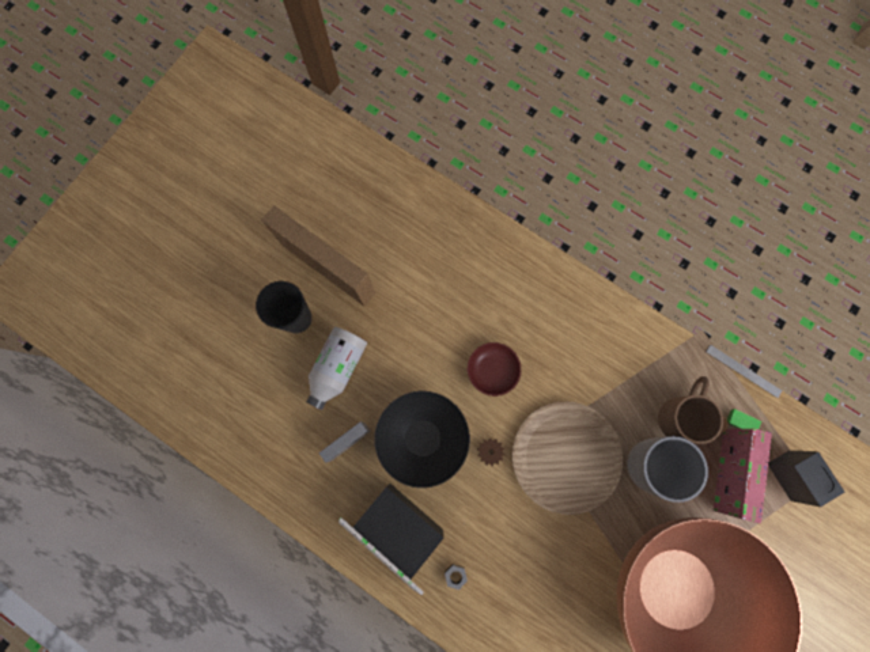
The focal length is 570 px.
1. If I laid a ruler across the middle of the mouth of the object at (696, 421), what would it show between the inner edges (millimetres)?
~69 mm
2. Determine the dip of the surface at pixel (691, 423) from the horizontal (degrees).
~0°
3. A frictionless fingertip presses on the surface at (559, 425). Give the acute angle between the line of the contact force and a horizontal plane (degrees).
~90°
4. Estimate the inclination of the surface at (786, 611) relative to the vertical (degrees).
~8°
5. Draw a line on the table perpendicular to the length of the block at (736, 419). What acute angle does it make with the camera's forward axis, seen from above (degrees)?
~26°
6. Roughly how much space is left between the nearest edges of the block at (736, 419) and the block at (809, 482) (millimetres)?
~50 mm
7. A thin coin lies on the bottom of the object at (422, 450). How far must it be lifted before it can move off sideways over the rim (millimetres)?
~59 mm
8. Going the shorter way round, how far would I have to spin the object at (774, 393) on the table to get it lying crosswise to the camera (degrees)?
~35°
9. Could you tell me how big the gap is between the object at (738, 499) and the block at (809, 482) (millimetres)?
~49 mm
